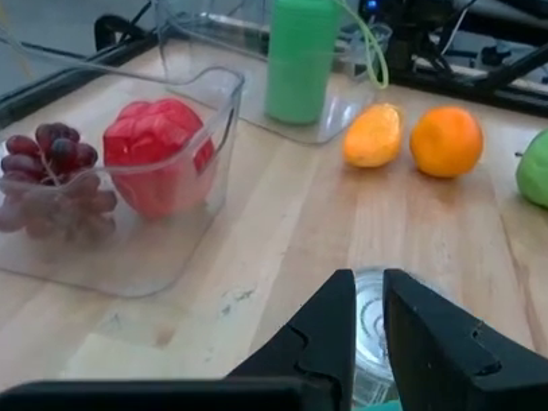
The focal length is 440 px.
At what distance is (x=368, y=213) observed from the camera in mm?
391

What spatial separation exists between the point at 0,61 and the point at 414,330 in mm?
474

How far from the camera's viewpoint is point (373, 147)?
42.5 centimetres

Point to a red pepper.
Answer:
(159, 151)

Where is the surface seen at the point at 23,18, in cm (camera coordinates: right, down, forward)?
(-170.9, -129.0, 322.0)

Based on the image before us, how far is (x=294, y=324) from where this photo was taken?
0.076 metres

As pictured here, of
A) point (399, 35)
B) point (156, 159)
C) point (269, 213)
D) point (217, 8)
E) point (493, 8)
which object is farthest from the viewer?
point (493, 8)

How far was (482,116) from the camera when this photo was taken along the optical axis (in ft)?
1.968

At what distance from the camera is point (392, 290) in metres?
0.091

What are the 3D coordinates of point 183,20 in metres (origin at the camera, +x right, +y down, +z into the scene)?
(-0.101, -0.210, 0.513)

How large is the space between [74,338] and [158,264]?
0.064 m

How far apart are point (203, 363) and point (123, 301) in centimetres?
7.2

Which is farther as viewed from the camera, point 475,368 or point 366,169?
point 366,169

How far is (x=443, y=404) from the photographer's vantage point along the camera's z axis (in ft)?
0.211

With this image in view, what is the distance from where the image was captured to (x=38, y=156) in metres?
0.330

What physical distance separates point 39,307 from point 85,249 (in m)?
0.046

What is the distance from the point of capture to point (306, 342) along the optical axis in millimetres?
68

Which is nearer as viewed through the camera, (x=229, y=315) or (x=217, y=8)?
(x=229, y=315)
